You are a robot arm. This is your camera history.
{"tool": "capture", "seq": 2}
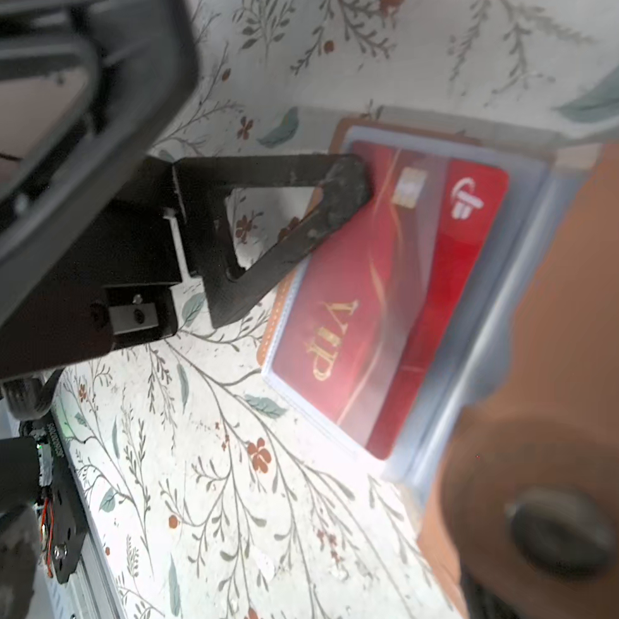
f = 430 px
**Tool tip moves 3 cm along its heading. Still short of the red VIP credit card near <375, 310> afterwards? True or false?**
true

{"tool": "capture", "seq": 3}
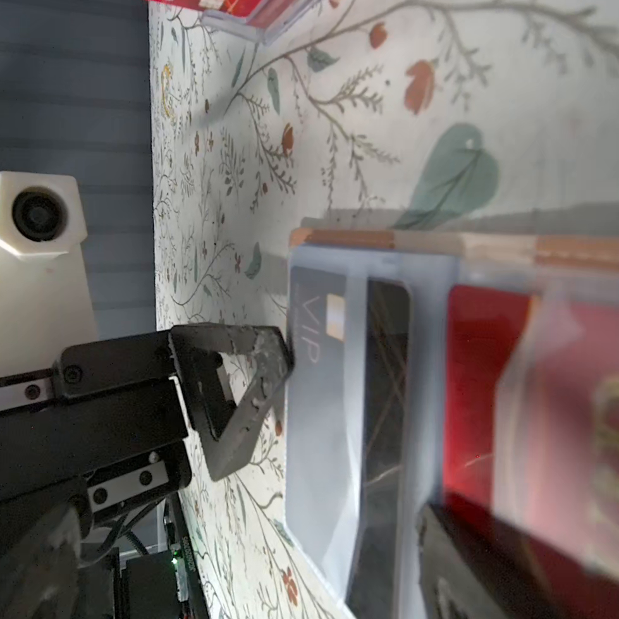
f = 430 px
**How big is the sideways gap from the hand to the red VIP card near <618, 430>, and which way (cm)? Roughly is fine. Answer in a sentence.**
The side-to-side move that centers the gripper on the red VIP card near <618, 430> is 6 cm right.

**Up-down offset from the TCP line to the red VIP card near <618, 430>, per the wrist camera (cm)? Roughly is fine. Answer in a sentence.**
On the wrist cam picture, the red VIP card near <618, 430> is away from where the fingers aim, vertically, by 4 cm up.

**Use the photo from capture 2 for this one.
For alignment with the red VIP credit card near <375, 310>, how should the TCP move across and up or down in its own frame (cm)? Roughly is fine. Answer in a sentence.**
To center the red VIP credit card near <375, 310> on the tool axis, the gripper moves 4 cm right and 2 cm up.

